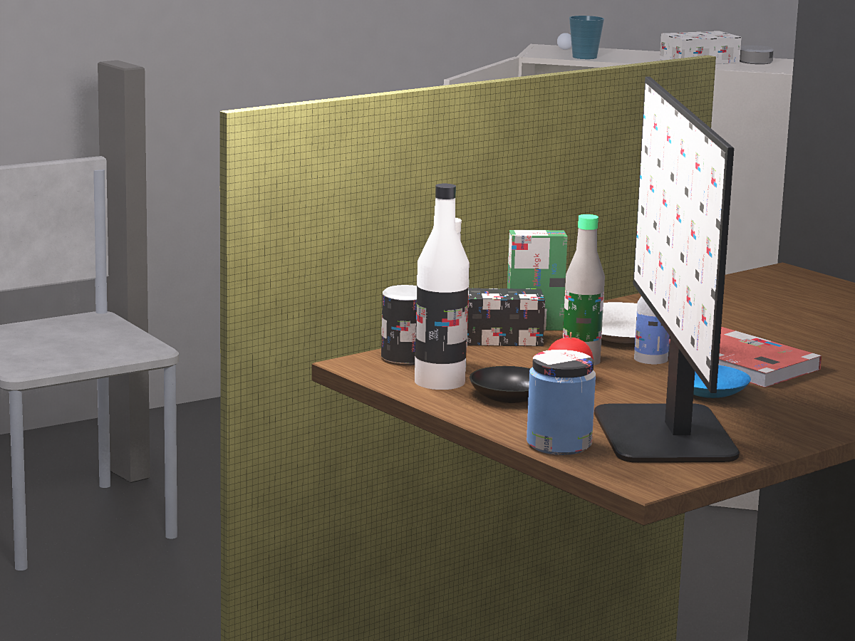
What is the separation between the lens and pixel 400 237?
3423 mm

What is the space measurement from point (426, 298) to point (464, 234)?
0.590 meters

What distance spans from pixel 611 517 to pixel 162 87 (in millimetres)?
2107

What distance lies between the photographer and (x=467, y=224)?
3.515 m

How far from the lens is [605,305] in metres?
3.359

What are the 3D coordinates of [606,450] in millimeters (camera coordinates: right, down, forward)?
(245, 178, 2741)

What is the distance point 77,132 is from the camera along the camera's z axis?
5.335m

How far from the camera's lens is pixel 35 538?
15.613 ft

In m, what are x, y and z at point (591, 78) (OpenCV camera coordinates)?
(0.296, -0.437, 3.622)

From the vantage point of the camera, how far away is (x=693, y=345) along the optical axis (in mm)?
2612

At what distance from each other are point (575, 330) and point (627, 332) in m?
0.204

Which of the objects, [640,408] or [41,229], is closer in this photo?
[640,408]

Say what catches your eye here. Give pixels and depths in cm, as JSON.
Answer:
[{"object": "box", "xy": [540, 268], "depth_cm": 324.9}, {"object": "jar", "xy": [561, 402], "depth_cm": 269.2}]

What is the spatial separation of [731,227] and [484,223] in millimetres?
1469

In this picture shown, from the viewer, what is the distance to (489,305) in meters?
3.170

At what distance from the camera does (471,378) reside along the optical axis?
2.935 metres

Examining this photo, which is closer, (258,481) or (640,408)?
(640,408)

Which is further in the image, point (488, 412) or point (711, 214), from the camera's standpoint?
point (488, 412)
